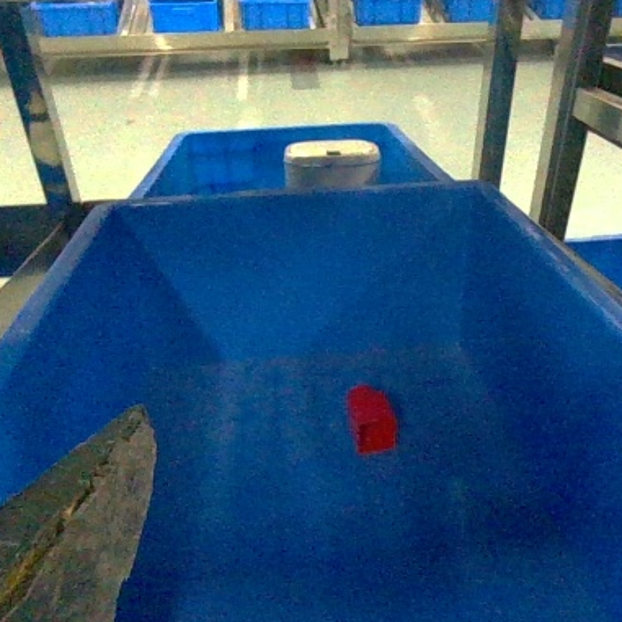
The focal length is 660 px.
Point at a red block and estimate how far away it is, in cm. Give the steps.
Pixel: (373, 420)
Edge pixels: (367, 386), (378, 452)
Size in the image = √((378 − 367)² + (452 − 386)²) = 67 px
Physical size ≈ 5.6 cm
Distance from the camera = focal length × physical size ÷ size in the image = 660 × 5.6 ÷ 67 = 55.2 cm
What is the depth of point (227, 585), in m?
0.424
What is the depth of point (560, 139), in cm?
100.5
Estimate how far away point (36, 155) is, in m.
0.937
